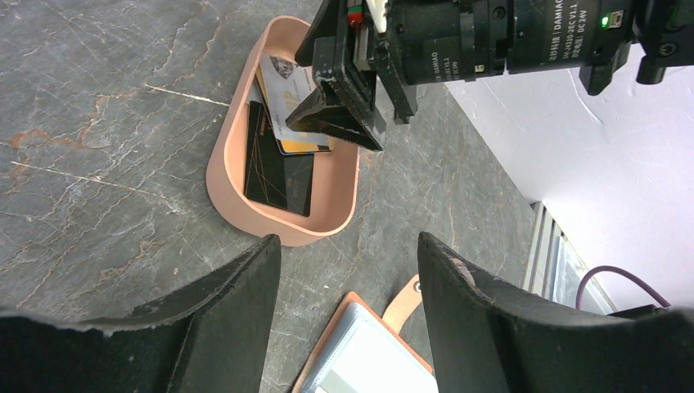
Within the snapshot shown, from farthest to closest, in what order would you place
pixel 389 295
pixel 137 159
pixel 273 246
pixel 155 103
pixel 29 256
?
pixel 389 295
pixel 155 103
pixel 137 159
pixel 29 256
pixel 273 246

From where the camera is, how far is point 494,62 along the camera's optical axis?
185mm

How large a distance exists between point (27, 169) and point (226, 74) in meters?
0.150

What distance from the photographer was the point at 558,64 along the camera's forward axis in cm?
17.9

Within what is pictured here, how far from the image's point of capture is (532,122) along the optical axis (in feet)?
1.812

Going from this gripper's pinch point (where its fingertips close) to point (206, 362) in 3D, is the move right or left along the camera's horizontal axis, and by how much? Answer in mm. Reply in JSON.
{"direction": "left", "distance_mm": 28}

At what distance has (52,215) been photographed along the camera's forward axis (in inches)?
7.19

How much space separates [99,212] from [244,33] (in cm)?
20.0

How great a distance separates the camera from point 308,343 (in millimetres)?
247

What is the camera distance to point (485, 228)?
0.462m

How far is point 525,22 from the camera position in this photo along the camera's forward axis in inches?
6.61

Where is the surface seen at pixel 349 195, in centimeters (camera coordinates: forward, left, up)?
(27.1, 0.3, 0.2)

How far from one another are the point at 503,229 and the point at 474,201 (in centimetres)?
6.9

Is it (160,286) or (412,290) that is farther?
(412,290)

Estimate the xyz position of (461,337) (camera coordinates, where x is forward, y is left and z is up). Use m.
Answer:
(0.090, -0.028, -0.036)

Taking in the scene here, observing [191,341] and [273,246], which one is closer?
[191,341]

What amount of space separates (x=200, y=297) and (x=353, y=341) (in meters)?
0.178

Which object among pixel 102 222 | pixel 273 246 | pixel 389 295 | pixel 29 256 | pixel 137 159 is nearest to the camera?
pixel 273 246

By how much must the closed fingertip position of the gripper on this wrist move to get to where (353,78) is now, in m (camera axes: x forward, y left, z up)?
(0.027, -0.002, 0.078)

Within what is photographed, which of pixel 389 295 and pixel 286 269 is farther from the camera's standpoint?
pixel 389 295

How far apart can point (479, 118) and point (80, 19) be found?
1.697ft

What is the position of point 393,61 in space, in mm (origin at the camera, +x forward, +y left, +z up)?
(179, -20, 69)

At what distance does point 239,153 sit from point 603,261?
666mm

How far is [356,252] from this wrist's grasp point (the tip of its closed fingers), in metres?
0.159

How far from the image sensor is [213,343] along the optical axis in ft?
0.250

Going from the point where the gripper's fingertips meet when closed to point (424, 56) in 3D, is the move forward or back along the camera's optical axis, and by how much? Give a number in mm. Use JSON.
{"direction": "forward", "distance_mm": 40}

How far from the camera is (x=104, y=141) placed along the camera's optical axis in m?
0.211
